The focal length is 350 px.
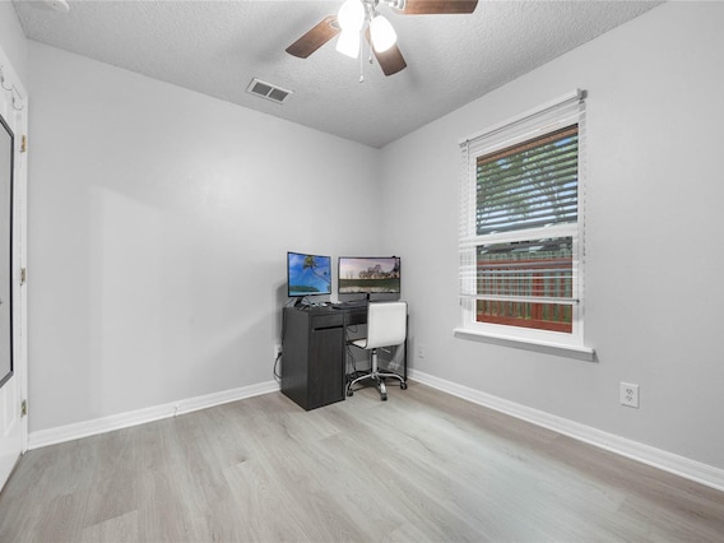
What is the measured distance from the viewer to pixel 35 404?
2211 mm

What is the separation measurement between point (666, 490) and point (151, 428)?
3.08 m

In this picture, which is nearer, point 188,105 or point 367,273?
point 188,105

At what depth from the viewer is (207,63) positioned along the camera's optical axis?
246cm

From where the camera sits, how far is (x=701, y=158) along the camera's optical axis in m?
1.77

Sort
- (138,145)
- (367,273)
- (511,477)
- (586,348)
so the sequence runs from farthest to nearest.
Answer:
(367,273)
(138,145)
(586,348)
(511,477)

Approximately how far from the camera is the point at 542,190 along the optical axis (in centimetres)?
248

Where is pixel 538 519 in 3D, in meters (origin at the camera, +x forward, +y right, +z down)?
(1.53, 0.79, 1.11)

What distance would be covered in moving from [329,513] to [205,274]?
2.00 meters

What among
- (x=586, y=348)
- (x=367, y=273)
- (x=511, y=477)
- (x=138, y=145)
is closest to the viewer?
(x=511, y=477)

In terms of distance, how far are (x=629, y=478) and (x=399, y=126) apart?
3.20 m

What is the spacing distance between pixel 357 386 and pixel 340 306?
0.82 m

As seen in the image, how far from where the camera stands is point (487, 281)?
9.40 ft

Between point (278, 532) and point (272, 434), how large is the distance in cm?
92

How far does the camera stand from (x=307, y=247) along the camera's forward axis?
344 centimetres

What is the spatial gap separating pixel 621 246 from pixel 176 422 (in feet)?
10.5

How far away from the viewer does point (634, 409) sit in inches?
78.5

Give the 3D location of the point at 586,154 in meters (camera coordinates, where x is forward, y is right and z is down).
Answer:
(2.22, 1.46, -0.76)

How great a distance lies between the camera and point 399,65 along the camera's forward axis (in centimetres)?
198

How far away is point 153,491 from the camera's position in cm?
175

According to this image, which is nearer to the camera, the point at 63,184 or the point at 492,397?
the point at 63,184

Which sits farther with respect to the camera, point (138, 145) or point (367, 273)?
point (367, 273)

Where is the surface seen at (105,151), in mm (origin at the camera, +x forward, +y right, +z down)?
(2449, -1787, -840)
